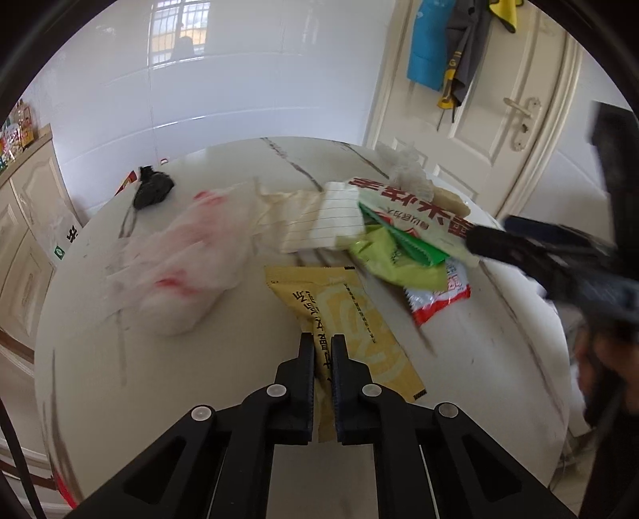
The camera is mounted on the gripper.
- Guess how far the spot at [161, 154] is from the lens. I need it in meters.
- It's roughly 0.91 meters from the lens.
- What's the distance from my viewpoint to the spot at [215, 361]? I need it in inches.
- Around 6 inches.
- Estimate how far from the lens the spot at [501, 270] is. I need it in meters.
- Somewhere near 0.27 meters.
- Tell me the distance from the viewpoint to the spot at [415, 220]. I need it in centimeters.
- The spot at [415, 220] sits about 20 centimeters away.
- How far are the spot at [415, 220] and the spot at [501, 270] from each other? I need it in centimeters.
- Roughly 17 centimeters in a straight line.
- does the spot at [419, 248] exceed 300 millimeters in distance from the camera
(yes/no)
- No
